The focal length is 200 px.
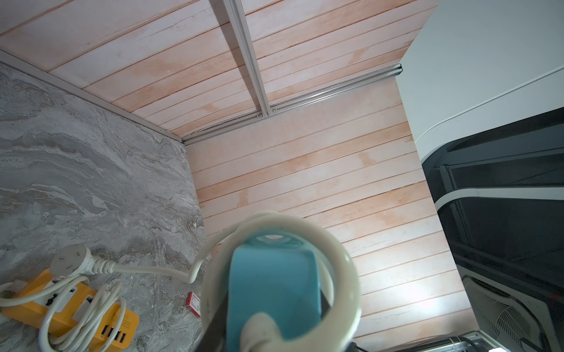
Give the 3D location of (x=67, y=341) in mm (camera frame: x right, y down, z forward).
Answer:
(-274, 197, 257)

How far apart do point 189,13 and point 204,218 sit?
66.6 centimetres

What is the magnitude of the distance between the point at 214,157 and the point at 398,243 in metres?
0.827

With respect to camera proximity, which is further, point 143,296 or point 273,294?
point 143,296

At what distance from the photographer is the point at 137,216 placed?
1.553 ft

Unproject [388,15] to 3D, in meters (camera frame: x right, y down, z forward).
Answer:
(0.303, -0.421, 0.537)

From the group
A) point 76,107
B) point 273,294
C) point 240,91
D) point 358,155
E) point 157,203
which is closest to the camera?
point 273,294

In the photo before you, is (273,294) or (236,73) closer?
(273,294)

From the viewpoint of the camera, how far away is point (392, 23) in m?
0.572

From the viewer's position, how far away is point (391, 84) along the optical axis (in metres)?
0.809

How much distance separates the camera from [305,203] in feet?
2.712

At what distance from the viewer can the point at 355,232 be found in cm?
81.0

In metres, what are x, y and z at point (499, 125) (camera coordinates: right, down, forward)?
(1.649, -0.382, 1.461)

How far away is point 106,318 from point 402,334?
0.950 metres

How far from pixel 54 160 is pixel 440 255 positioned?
1155mm

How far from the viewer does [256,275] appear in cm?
7.5

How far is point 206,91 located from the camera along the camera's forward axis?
2.004 ft

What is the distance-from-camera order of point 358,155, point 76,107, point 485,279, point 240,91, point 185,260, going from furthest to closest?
point 485,279 → point 358,155 → point 240,91 → point 185,260 → point 76,107

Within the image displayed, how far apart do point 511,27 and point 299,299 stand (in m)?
1.921

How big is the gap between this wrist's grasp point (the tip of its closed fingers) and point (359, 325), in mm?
913

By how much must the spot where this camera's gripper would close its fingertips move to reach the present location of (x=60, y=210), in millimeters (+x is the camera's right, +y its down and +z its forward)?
(-358, -4, 230)

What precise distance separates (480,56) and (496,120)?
46.4 cm

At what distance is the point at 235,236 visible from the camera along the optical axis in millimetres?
90

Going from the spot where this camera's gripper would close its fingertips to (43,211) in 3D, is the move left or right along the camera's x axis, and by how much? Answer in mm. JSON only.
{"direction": "left", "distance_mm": 360}

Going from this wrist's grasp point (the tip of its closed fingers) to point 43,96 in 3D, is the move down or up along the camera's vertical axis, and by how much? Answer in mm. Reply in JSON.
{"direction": "up", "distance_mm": 189}

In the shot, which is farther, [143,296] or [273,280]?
[143,296]

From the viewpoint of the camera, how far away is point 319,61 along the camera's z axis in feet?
2.093
